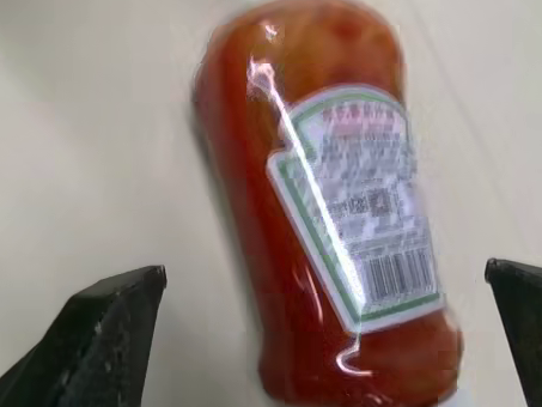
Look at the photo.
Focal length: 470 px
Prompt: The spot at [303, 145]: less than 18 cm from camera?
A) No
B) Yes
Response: B

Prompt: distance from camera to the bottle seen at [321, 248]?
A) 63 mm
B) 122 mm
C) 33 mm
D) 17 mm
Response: B

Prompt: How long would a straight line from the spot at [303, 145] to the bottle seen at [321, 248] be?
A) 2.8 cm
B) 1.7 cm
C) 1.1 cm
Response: A

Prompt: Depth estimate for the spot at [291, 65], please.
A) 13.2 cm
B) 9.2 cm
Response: A

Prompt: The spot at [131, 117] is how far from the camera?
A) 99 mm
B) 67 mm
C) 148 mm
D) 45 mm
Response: C

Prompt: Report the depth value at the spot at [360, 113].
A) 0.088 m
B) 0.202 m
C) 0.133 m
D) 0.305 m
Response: C

